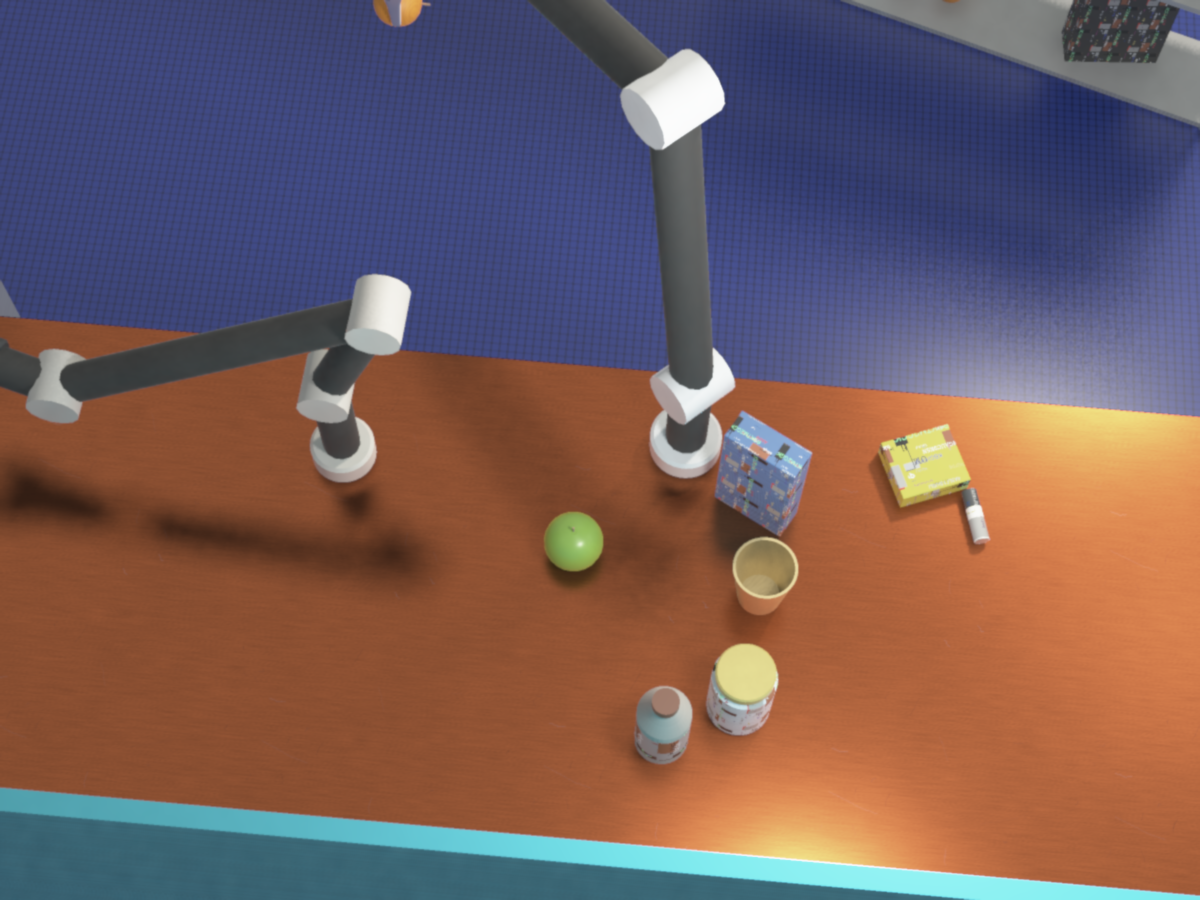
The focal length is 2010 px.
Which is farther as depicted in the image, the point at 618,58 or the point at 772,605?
the point at 772,605

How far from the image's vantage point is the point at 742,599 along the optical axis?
7.565ft

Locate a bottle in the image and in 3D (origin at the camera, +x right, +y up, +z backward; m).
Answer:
[662,724], at (0.067, -0.296, -2.162)

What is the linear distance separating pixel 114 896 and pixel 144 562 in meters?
0.453

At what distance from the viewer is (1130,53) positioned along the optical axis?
11.229ft

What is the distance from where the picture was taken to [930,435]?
7.890ft

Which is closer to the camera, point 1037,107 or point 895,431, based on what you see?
point 895,431

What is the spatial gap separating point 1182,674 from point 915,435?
0.413 m

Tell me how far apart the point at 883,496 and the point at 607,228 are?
1.057m

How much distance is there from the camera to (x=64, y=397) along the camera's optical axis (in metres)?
2.201

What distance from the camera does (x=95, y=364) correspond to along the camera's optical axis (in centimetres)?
219.0

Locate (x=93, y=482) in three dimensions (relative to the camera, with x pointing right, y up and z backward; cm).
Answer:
(-60.5, -3.9, -239.7)

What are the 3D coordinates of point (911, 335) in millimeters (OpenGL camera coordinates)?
(502, 185, -3237)

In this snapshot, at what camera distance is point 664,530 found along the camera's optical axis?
7.807 feet

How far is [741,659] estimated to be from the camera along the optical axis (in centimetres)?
218.5

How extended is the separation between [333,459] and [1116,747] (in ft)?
3.161

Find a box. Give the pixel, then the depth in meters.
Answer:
[924,465], 2.389 meters

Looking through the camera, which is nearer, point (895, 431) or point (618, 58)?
point (618, 58)

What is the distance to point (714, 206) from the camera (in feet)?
10.934
